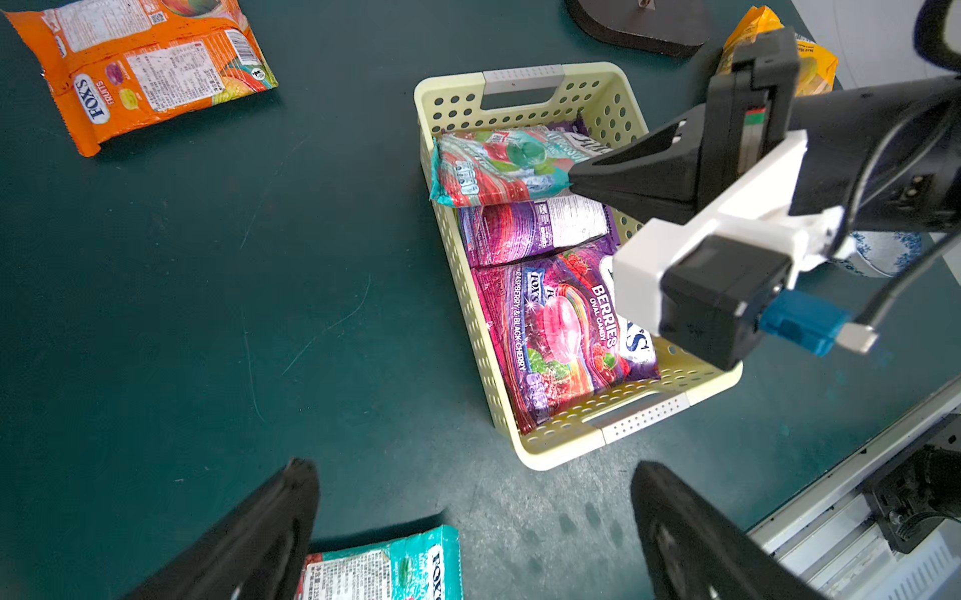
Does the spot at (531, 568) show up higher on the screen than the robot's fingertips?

Nope.

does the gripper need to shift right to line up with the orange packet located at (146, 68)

nope

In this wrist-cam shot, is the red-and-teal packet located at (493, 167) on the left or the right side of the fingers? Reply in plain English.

I'm going with right.

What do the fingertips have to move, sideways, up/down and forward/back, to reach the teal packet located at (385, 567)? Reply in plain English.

The teal packet located at (385, 567) is 2.6 in to the left, 7.6 in down and 2.8 in forward.

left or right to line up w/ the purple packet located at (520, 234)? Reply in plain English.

Right.

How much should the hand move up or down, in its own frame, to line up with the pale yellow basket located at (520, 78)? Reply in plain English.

The gripper's vertical error to the pale yellow basket located at (520, 78), expressed in its own frame, is 4.3 in up.

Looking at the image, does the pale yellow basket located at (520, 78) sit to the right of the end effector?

yep

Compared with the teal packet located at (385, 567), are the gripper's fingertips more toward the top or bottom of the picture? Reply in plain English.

The gripper's fingertips are closer to the top edge than the teal packet located at (385, 567).

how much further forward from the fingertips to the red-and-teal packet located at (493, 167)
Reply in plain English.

The red-and-teal packet located at (493, 167): 7.6 in.

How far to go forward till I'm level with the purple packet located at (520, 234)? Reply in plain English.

Still 8.7 in.

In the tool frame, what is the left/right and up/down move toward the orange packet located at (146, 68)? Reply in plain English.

Aligning the claw with the orange packet located at (146, 68) in the end effector's frame takes 10.8 in to the left and 4.6 in up.

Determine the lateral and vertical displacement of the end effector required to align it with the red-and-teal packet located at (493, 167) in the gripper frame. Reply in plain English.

The alignment correction needed for the red-and-teal packet located at (493, 167) in the tool frame is 0.5 in to the right and 2.1 in up.

